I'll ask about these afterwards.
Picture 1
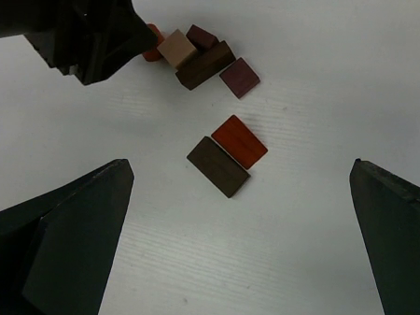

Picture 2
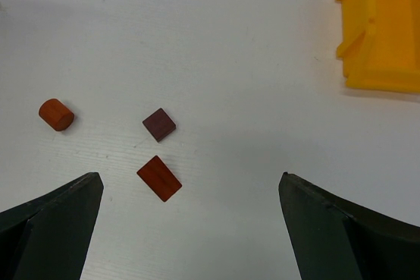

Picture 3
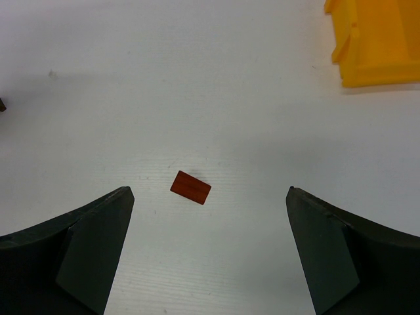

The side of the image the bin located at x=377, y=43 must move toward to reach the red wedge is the left.
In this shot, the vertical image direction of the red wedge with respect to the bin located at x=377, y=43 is down.
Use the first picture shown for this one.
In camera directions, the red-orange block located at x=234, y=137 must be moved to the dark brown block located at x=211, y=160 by 0.9 inches to the left, 0.9 inches down and 0.5 inches forward.
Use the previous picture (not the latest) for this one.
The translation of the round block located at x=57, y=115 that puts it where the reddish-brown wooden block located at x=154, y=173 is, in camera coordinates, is 4.5 inches to the right, 2.5 inches down and 0.5 inches back.
